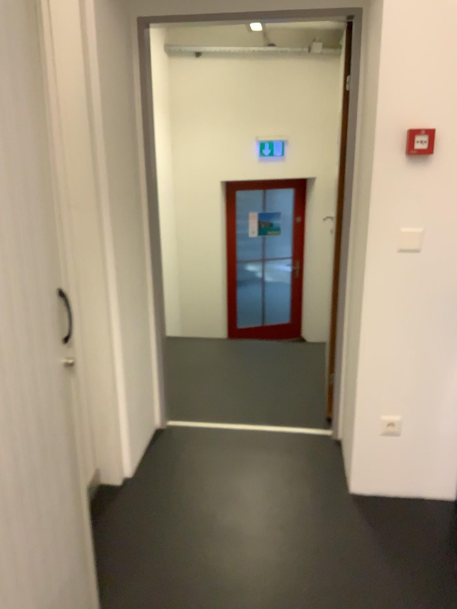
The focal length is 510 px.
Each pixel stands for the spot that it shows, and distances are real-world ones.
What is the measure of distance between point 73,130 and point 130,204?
0.47 meters

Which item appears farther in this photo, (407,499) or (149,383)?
(149,383)

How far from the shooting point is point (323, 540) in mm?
2014

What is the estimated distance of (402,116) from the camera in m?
1.81

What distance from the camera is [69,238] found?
1.98 meters

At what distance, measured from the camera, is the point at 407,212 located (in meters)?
1.90

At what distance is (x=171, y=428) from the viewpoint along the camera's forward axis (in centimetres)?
278

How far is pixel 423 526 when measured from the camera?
6.83ft

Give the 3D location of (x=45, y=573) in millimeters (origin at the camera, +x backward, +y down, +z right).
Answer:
(-1279, 693, -458)

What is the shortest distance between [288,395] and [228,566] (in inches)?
54.5

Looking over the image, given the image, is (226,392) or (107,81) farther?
(226,392)

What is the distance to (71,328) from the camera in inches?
72.1

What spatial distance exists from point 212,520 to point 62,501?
3.03ft

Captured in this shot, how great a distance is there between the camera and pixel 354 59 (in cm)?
218

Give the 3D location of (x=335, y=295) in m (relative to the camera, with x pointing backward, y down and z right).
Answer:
(-2.60, -0.01, 0.55)

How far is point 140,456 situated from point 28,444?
1.44 metres

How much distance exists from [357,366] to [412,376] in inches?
8.7

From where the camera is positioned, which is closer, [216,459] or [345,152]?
[345,152]

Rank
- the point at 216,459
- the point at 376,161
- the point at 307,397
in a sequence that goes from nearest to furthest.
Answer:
the point at 376,161, the point at 216,459, the point at 307,397

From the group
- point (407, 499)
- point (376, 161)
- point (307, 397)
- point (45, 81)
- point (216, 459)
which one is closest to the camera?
point (45, 81)

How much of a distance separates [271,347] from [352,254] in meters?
1.72

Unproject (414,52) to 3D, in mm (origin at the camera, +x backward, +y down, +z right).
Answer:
(-1752, -845, 642)

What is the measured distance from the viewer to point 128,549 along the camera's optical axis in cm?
197
